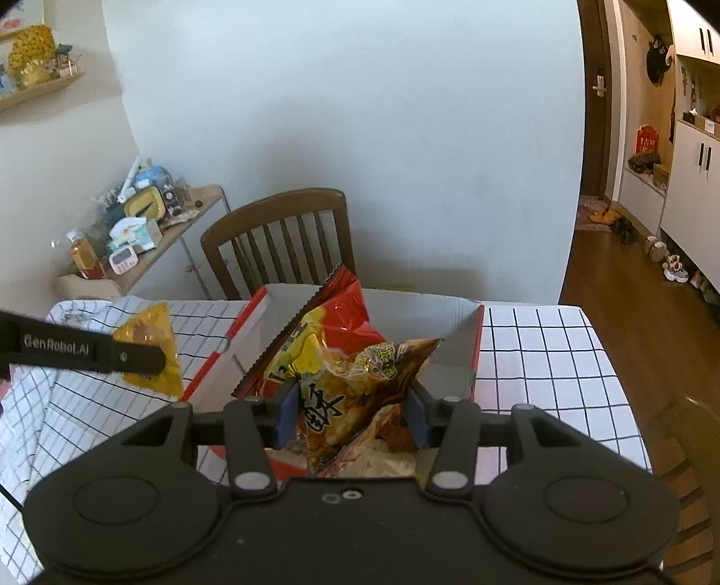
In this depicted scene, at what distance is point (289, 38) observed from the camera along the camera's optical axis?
763 millimetres

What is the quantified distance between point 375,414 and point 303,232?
0.96 m

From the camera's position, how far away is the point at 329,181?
108.4 centimetres

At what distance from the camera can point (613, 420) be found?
0.979ft

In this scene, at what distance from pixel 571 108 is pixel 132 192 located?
1.47m

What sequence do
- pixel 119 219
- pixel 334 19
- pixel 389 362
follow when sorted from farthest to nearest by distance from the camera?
1. pixel 119 219
2. pixel 334 19
3. pixel 389 362

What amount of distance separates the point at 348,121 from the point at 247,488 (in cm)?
107.5

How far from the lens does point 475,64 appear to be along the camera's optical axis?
744 millimetres

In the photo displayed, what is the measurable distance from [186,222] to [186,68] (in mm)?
567

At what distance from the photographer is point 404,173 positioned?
1.03 m

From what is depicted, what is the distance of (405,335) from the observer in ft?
1.35

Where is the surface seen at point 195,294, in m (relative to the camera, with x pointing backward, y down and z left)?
(-1.003, -0.037, 0.515)

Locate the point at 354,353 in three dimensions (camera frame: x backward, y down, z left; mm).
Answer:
(-146, 21, 0)

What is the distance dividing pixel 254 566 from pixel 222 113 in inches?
48.43

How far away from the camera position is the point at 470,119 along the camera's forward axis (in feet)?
2.83

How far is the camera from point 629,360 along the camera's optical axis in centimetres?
116.3

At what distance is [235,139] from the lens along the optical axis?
1011mm

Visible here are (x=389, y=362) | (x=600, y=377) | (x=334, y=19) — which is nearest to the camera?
(x=389, y=362)

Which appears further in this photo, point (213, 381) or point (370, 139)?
point (370, 139)

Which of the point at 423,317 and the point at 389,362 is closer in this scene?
the point at 389,362

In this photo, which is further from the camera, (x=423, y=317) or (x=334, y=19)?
(x=334, y=19)

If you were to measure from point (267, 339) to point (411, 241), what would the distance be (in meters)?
0.86

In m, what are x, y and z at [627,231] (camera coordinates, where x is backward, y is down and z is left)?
(-1.776, -0.540, -1.969)
